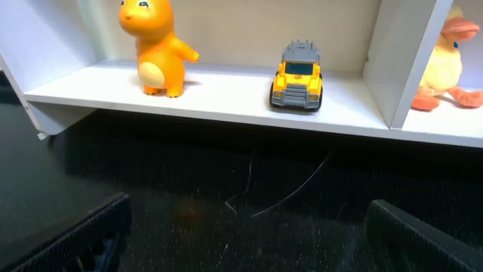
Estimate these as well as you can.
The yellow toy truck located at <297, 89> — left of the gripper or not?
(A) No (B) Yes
A
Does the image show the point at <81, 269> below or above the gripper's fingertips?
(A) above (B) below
B
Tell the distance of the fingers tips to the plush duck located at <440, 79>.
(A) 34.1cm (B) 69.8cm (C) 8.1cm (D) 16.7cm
A
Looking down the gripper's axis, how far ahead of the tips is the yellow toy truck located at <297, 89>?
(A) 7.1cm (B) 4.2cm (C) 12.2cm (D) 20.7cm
D
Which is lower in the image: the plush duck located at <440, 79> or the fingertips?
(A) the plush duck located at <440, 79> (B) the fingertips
B
